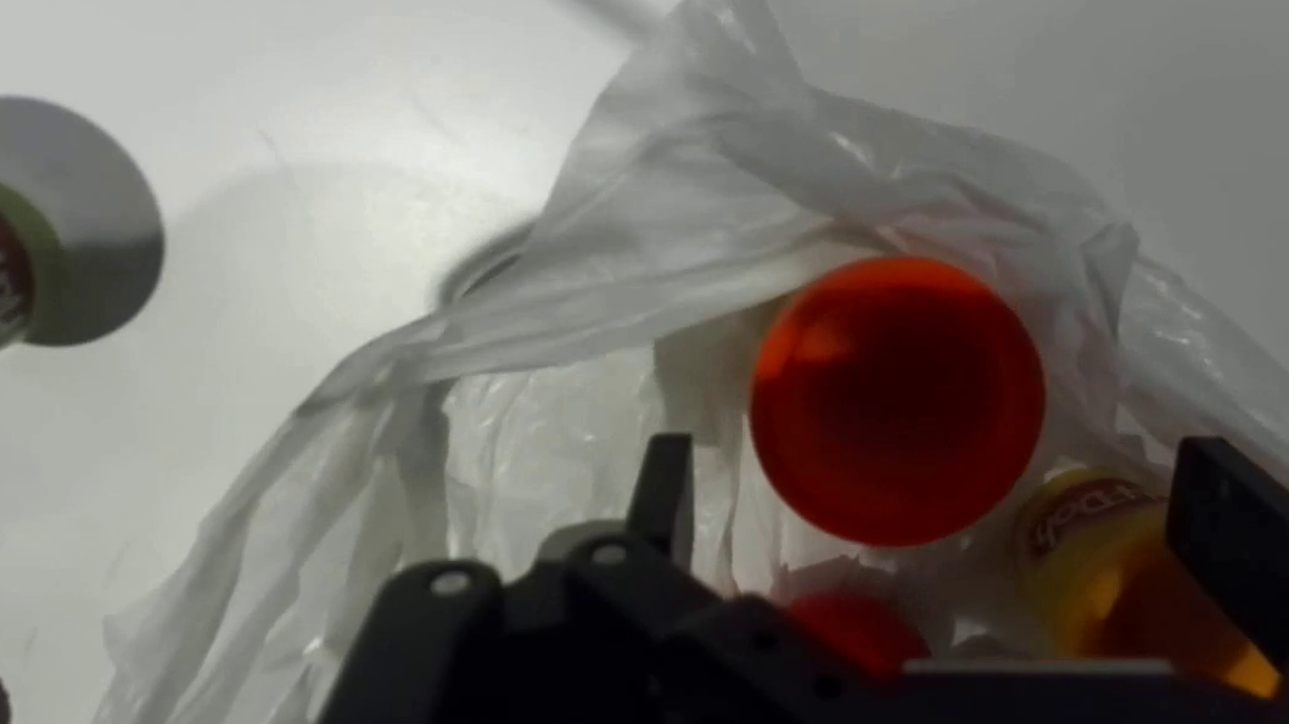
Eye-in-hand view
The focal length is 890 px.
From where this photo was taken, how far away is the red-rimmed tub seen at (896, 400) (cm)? Roughly 15.9 centimetres.
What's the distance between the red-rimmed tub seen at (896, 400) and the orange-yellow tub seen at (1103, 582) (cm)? My estimate is 5.8 centimetres.
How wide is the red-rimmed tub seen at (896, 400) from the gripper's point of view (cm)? roughly 5.1 centimetres
